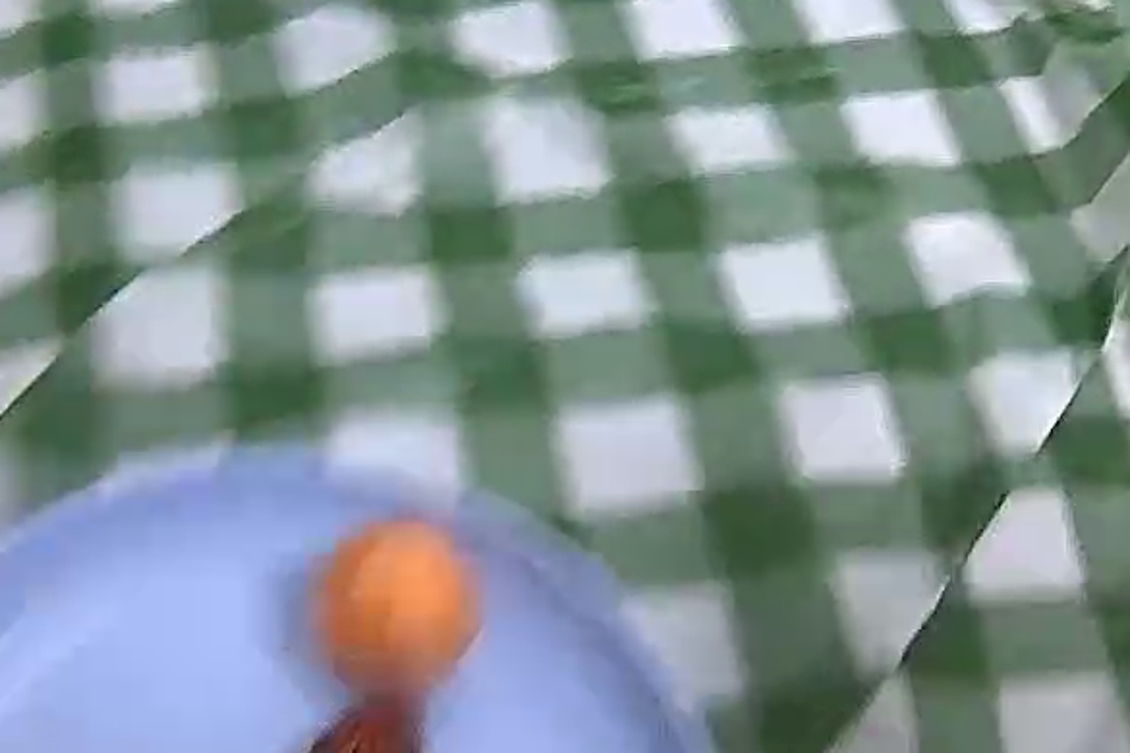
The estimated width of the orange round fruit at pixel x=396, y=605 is 3.6 cm.
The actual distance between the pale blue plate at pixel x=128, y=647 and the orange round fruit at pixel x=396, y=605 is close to 6.9 cm.
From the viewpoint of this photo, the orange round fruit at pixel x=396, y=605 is 31.7 cm away.
